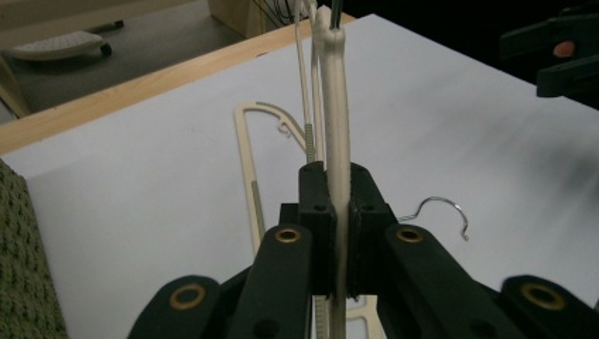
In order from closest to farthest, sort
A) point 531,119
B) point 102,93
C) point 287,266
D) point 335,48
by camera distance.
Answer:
1. point 287,266
2. point 335,48
3. point 531,119
4. point 102,93

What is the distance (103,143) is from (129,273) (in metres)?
0.180

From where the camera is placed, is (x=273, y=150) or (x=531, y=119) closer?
(x=273, y=150)

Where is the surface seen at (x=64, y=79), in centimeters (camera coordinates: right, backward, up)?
(-115.4, -148.8, 44.0)

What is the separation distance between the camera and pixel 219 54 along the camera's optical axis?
1.759 feet

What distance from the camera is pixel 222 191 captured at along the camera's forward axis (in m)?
0.319

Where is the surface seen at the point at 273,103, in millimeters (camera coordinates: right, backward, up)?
(-36, -418, 90)

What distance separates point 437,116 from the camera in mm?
405

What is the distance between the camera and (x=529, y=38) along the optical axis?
0.290 meters

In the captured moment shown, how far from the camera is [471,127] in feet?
1.285

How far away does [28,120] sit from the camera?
0.415m

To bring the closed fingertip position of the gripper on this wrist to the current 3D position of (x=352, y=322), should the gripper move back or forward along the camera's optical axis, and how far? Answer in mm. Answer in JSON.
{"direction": "forward", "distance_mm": 124}

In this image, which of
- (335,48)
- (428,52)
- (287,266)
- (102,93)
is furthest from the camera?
(428,52)

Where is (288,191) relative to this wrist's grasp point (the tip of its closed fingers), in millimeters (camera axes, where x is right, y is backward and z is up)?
(-21, -207, -15)

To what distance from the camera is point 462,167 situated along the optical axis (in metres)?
0.347

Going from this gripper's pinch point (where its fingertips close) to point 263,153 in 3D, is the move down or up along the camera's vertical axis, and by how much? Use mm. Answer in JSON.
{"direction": "up", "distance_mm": 26}

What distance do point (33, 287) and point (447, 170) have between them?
38.5cm

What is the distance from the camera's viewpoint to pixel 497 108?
0.418 meters

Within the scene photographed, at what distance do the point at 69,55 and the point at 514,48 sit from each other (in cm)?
185.1

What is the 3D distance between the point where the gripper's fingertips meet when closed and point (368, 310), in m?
0.170

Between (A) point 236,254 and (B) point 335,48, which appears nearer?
(B) point 335,48

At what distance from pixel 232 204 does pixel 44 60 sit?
6.243ft

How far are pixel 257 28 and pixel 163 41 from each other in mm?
563

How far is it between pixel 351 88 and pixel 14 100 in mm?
1378

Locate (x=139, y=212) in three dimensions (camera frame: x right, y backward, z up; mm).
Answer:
(-158, -300, -42)

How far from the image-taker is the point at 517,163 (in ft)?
1.154
